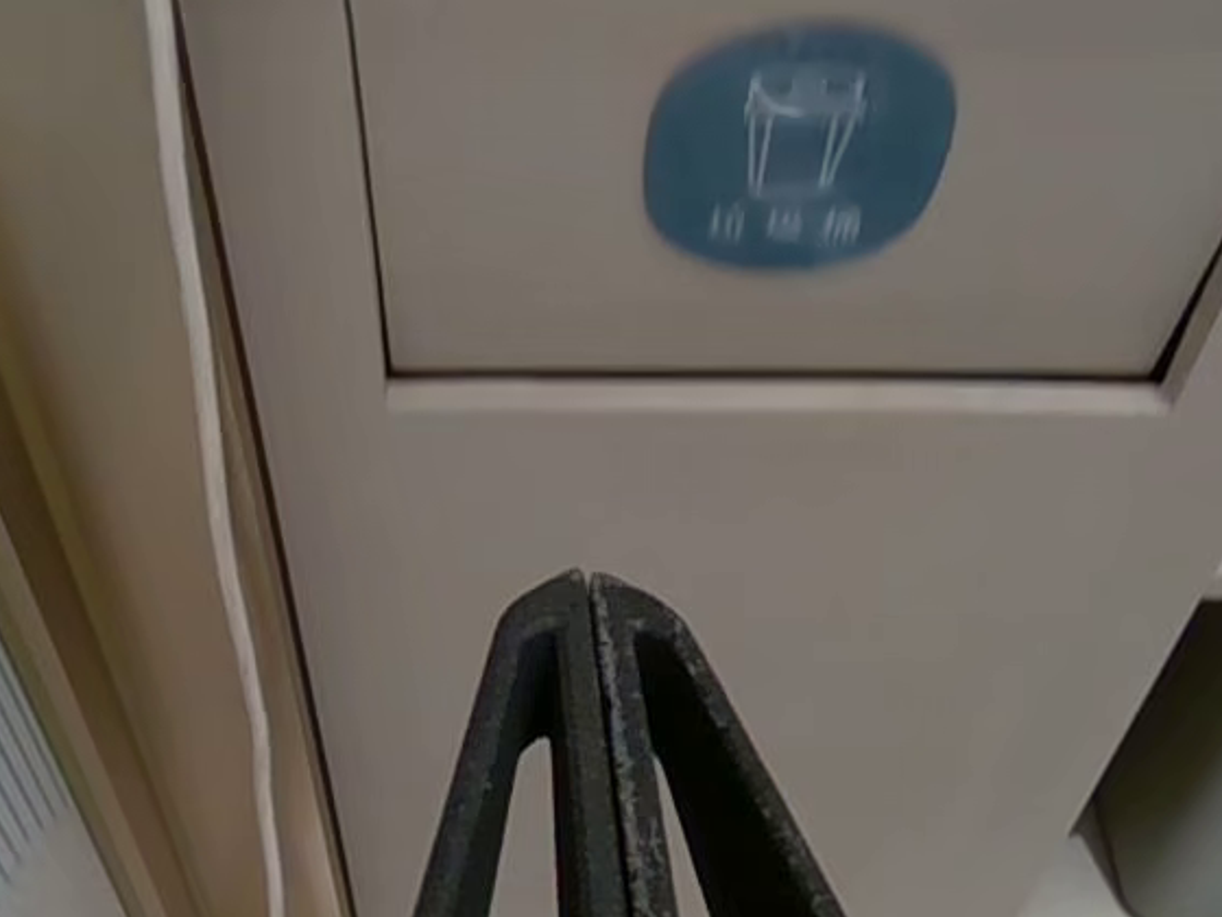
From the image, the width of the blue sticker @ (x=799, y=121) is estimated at 0.100 meters.
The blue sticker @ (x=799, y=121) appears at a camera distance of 0.462 meters.
